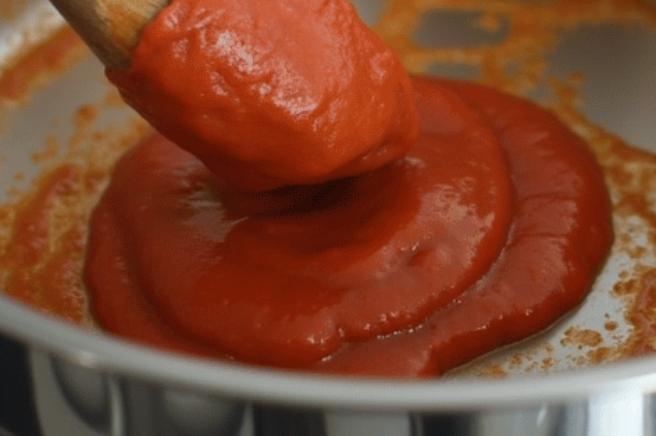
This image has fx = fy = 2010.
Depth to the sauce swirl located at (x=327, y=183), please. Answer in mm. 406
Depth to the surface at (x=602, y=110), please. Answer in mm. 450
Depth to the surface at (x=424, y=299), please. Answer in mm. 381
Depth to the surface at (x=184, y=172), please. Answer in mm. 412
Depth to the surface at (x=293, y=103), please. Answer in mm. 368
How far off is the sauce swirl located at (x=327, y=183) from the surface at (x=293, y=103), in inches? 1.6
